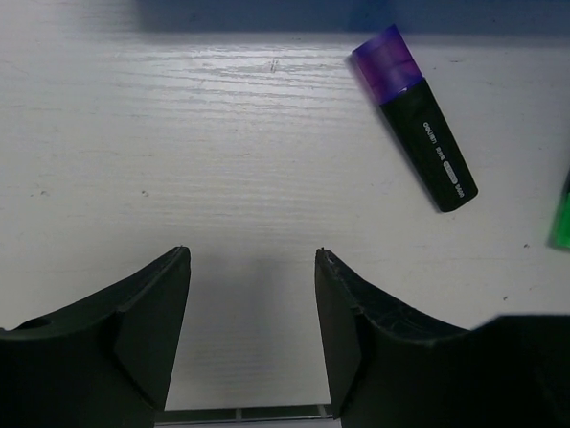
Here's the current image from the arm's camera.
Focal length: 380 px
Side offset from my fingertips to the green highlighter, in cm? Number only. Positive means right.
18.5
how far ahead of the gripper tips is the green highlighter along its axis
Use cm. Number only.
5.2
